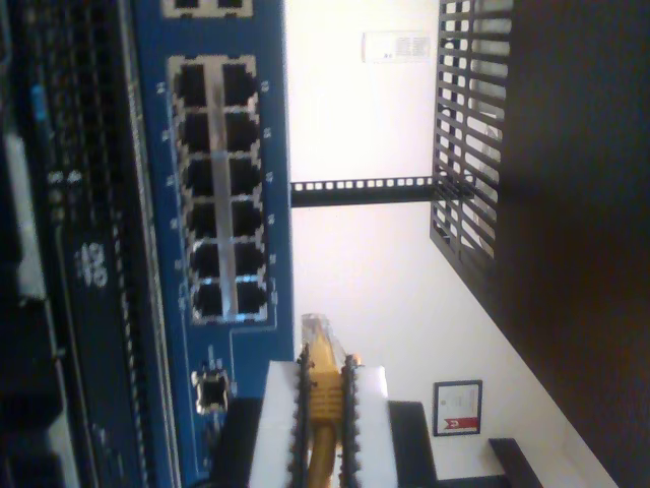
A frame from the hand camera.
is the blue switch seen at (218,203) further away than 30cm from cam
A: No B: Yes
A
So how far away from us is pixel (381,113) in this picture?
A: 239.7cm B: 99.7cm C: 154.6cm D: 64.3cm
A
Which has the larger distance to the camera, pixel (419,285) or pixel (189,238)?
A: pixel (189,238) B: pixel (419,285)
B
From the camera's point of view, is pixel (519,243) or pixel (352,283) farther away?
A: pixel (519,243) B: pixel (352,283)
B
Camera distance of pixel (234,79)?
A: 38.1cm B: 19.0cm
B
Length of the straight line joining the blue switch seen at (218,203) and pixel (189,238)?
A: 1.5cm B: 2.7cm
A
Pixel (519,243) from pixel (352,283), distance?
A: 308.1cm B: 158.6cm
A
